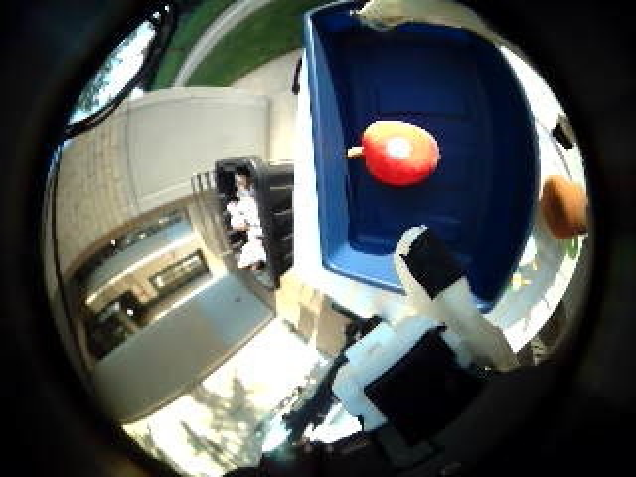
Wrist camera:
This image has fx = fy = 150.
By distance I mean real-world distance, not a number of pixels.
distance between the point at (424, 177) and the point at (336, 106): 14.0 centimetres
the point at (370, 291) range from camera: 30.5 centimetres
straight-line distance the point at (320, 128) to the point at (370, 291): 31.2 centimetres
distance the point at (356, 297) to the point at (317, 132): 33.7 centimetres
